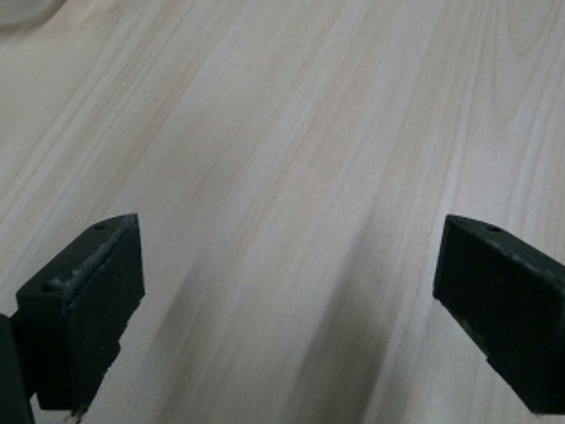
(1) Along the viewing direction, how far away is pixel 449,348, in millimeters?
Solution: Approximately 120 millimeters.
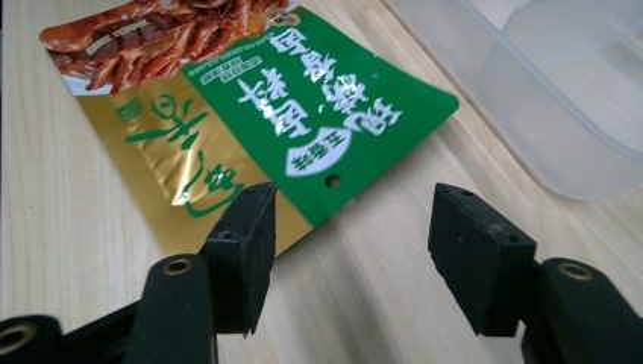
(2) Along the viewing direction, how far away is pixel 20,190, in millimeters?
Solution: Approximately 177 millimeters.
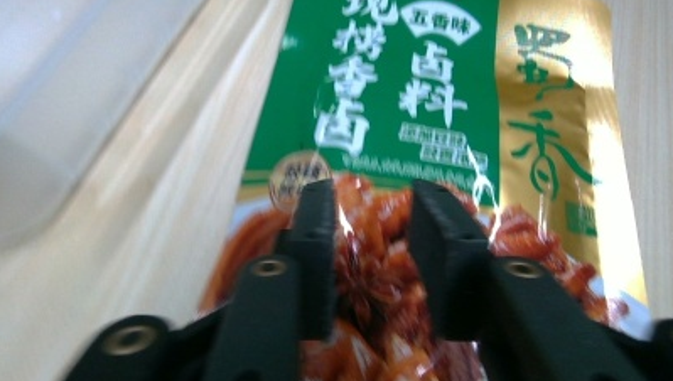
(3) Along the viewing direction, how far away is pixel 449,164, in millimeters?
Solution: Approximately 149 millimeters.
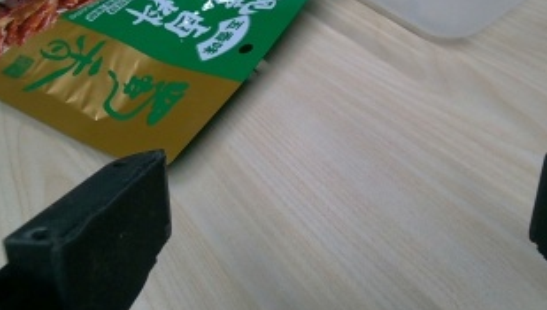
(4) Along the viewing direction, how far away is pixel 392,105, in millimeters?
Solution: Approximately 178 millimeters.
